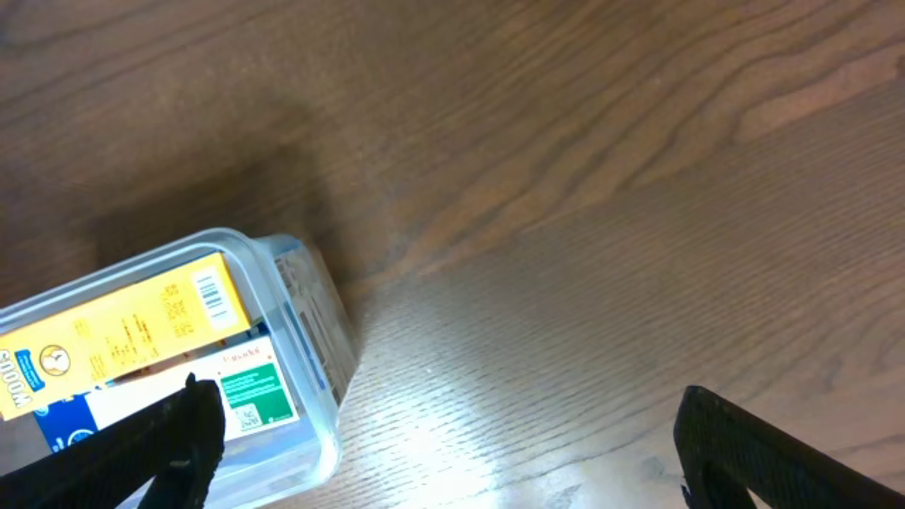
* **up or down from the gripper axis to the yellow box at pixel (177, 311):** down
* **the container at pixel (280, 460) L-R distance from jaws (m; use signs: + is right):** -0.095
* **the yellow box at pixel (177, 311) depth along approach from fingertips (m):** 0.114
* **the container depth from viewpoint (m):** 0.257
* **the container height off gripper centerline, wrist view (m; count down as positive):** +0.142
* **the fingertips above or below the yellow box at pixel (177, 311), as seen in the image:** below
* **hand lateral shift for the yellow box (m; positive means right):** -0.131
